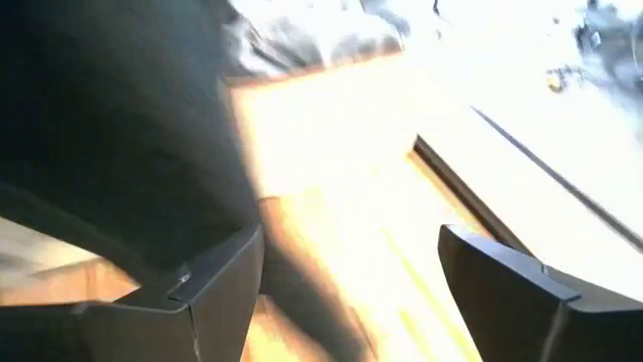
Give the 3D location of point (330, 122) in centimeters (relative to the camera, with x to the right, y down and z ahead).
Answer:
(0.3, -7.4, 41.2)

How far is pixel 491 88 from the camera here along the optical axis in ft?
7.70

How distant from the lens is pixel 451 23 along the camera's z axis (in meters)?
3.08

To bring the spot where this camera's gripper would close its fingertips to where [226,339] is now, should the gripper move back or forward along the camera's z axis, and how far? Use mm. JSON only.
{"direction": "back", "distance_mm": 34}

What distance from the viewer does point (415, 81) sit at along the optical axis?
1.411ft

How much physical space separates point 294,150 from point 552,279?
37.1cm

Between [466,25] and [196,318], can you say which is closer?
[196,318]

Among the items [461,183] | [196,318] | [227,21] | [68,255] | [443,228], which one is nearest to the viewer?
[196,318]

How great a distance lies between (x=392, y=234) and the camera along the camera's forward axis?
456 mm

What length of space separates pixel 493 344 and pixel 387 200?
420 millimetres

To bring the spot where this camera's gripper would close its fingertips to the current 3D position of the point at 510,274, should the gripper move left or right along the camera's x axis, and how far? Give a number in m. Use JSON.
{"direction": "right", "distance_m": 0.030}

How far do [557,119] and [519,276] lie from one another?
8.462 feet

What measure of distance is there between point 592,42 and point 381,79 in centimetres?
353.8

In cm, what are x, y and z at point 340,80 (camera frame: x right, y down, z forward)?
(1.4, -11.3, 36.8)

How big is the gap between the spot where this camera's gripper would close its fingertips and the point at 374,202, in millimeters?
389

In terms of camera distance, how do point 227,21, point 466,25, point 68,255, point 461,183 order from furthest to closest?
point 466,25 > point 461,183 > point 68,255 > point 227,21

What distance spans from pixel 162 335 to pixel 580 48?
12.467ft

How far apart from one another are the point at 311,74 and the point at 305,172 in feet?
0.53

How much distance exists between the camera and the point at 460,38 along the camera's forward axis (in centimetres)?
287.4

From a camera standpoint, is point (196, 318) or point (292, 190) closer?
point (196, 318)

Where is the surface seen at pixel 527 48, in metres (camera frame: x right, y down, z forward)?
(1.737, -1.146, 2.798)

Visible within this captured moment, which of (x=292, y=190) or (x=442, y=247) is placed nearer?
(x=442, y=247)

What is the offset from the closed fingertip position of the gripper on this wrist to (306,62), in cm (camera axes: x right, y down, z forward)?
(-3.3, -14.6, 24.2)

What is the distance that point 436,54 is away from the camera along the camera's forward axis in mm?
413

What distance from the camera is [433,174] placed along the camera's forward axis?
53.7cm

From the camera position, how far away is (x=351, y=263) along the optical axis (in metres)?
0.42

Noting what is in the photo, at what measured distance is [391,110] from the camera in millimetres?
452
